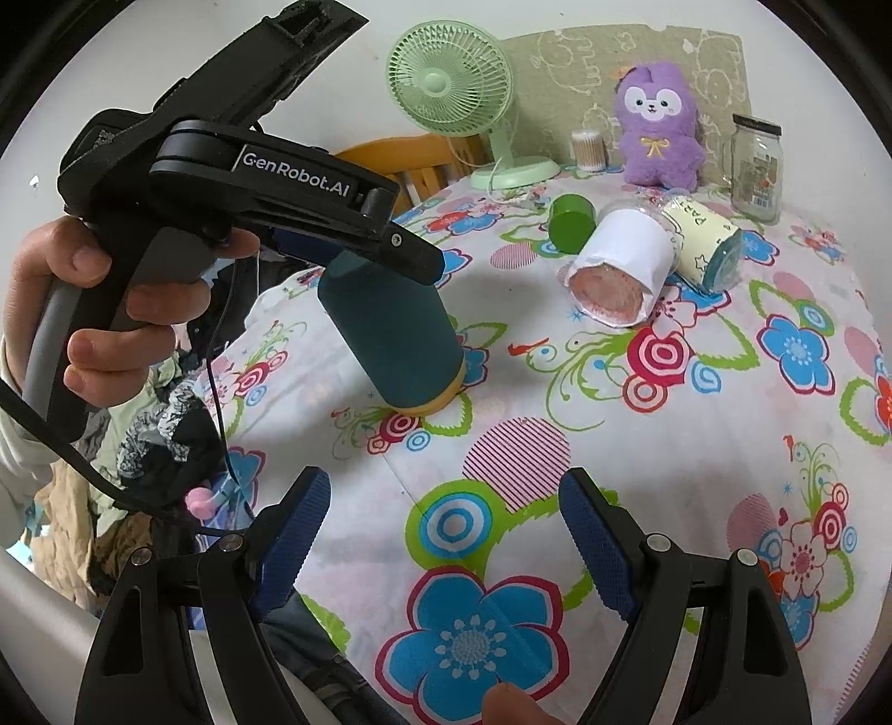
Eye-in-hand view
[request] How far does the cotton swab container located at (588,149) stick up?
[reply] 72 mm
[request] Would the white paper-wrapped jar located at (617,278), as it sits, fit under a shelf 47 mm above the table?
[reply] no
